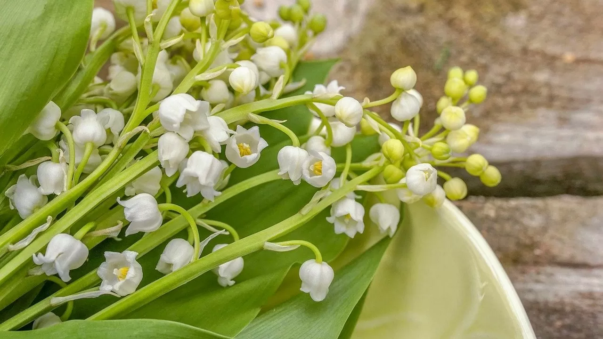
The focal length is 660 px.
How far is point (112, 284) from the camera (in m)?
0.097
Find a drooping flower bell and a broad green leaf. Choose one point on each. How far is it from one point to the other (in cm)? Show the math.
Drooping flower bell: pixel (61, 257), depth ≈ 9.3 cm
Broad green leaf: pixel (116, 330), depth ≈ 9.2 cm
Offset in the image plane ≈ 1.3 cm
Depth offset = 9.3 - 9.2 = 0.1 cm
Distance = sqrt(offset in the image plane^2 + depth offset^2) = sqrt(1.3^2 + 0.1^2) = 1.3 cm
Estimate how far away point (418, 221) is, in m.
0.125
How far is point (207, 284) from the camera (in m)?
0.115
